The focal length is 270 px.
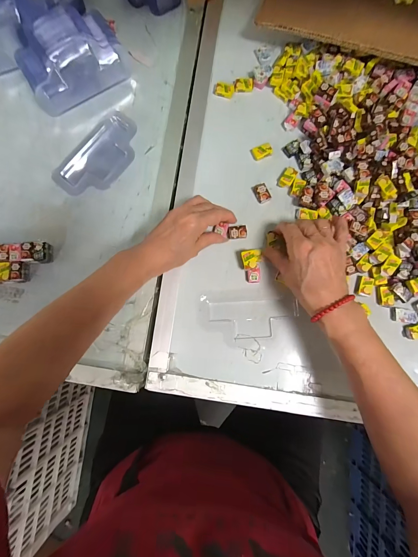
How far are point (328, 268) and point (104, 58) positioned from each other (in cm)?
41.6

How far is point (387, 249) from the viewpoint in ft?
1.169

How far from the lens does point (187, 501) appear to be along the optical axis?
256 mm

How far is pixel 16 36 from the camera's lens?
0.384 metres

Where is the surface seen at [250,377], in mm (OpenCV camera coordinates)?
(55, 130, 355)

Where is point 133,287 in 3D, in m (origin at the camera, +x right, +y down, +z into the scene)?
(-0.084, 0.010, 0.300)

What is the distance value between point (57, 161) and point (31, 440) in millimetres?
701

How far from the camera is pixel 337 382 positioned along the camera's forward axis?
1.146ft

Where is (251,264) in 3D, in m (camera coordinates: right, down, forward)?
(0.057, -0.019, 0.358)

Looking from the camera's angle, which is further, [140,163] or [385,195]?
[140,163]

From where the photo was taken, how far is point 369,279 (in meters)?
0.360

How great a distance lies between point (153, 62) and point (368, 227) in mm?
415

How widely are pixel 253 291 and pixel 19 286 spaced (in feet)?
1.088

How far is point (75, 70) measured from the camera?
0.372 metres

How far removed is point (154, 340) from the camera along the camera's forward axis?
1.199ft

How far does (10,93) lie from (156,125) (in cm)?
24.3

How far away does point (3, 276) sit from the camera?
1.204ft

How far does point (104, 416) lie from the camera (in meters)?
0.806

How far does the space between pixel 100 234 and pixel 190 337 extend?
0.196 metres

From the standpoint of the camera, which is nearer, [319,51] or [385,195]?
[385,195]

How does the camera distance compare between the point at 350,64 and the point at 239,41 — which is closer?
the point at 350,64
